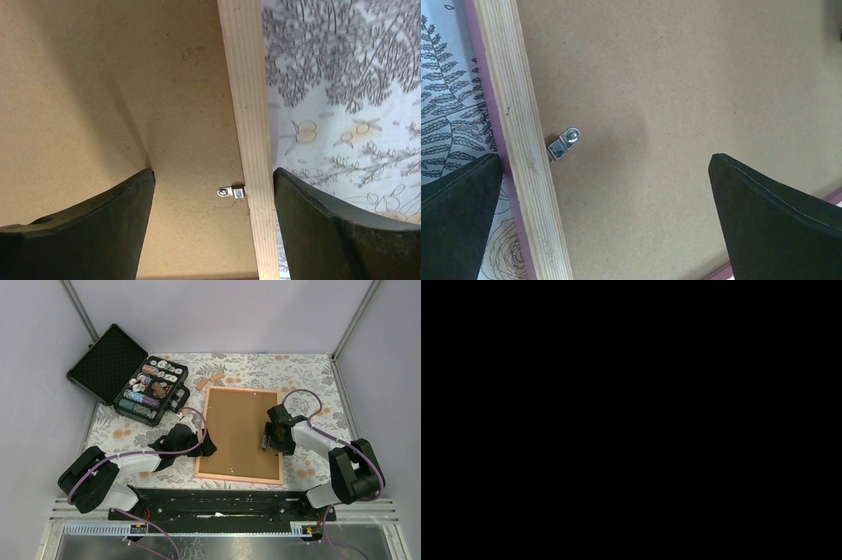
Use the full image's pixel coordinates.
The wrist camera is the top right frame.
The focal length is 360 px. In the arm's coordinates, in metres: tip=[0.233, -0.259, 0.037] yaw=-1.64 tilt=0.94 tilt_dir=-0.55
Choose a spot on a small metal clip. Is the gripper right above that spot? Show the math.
Small metal clip: pixel (563, 142)
Going straight down, the gripper lands at: (581, 149)
Offset right in the picture ≈ -0.009 m
Offset up in the picture ≈ 0.003 m
Picture right, in the arm's axes = (cos(yaw), sin(yaw)) = (cos(-1.64), sin(-1.64)) = (-0.069, -0.998)
Picture up, in the arm's axes = (-sin(yaw), cos(yaw)) = (0.998, -0.069)
Move = offset right * picture right + offset up * picture up = -0.009 * (-0.069, -0.998) + 0.003 * (0.998, -0.069) = (0.004, 0.009) m
Goal = tip + move = (0.233, -0.259) + (0.004, 0.009) = (0.237, -0.250) m
Length of the move = sqrt(0.004^2 + 0.009^2) = 0.010 m
Lined up (within 0.02 m)? 0.010 < 0.02, so yes
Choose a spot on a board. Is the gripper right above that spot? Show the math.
Board: pixel (691, 35)
Going straight down, the gripper lands at: (581, 149)
Offset right in the picture ≈ 0.064 m
Offset up in the picture ≈ 0.058 m
Picture right, in the arm's axes = (cos(yaw), sin(yaw)) = (cos(-1.64), sin(-1.64)) = (-0.069, -0.998)
Picture up, in the arm's axes = (-sin(yaw), cos(yaw)) = (0.998, -0.069)
Move = offset right * picture right + offset up * picture up = 0.064 * (-0.069, -0.998) + 0.058 * (0.998, -0.069) = (0.053, -0.068) m
Goal = tip + move = (0.233, -0.259) + (0.053, -0.068) = (0.286, -0.327) m
Length of the move = sqrt(0.053^2 + (-0.068)^2) = 0.086 m
Lined up (within 0.02 m)? 0.086 >= 0.02, so no
